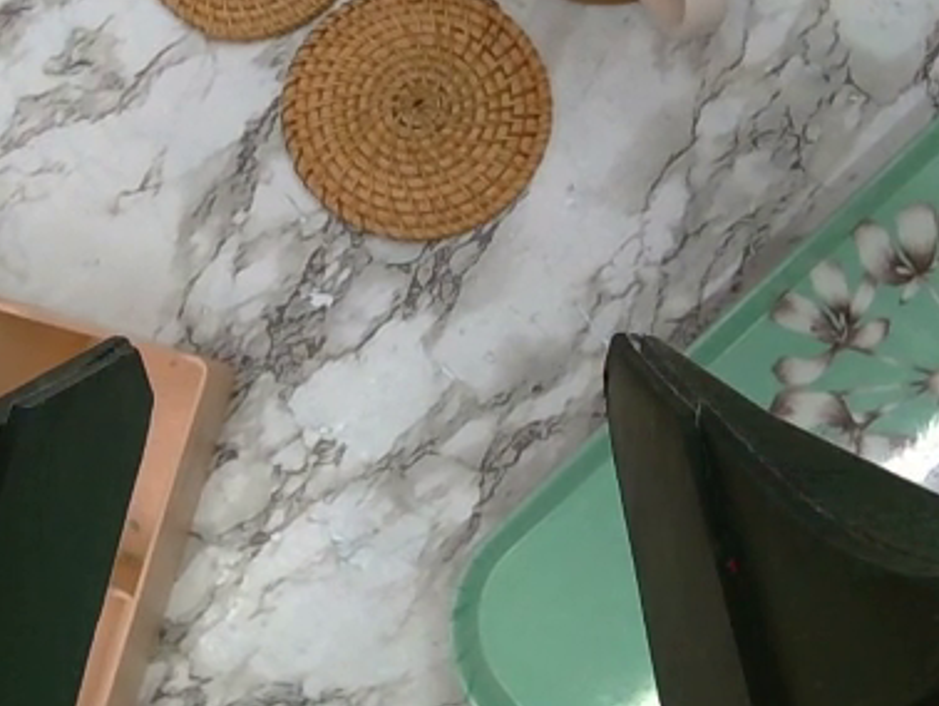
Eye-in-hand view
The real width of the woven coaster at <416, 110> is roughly 4.2 inches.
